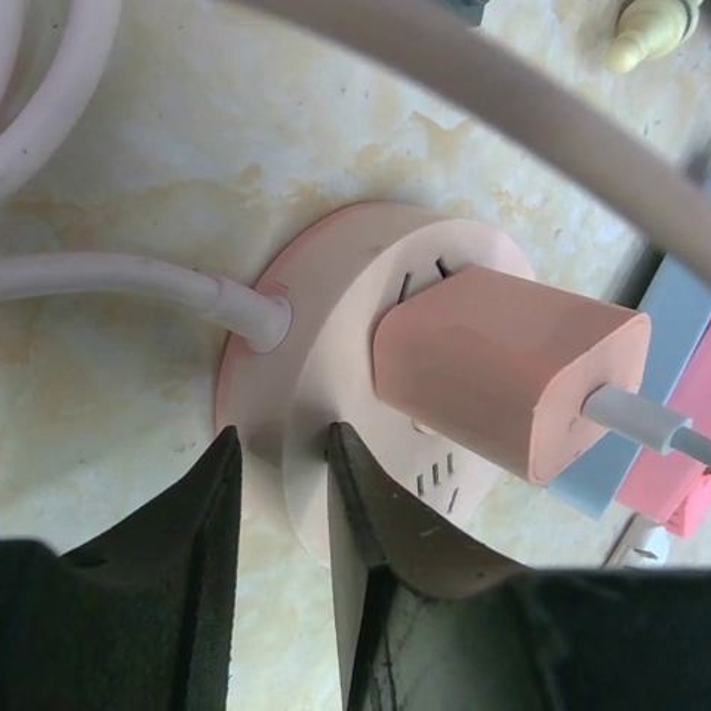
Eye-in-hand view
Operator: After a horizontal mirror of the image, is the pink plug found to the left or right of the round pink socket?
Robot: left
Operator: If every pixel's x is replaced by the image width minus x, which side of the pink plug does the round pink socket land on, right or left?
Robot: right
